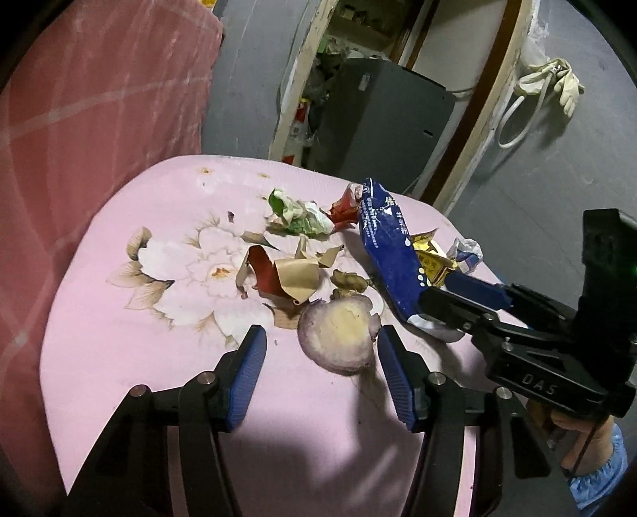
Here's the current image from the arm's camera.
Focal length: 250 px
the onion peel at <339, 338> depth from viewpoint: 12.3 centimetres
depth reading for the point at <323, 333>: 12.5 centimetres
camera-to-point at <476, 312> distance: 11.6 centimetres
dist the point at <476, 312> to the onion peel at <339, 338>: 8.0 centimetres
viewer distance to the point at <362, 149>: 104.9 centimetres
distance camera to the point at <284, 405>: 9.9 centimetres
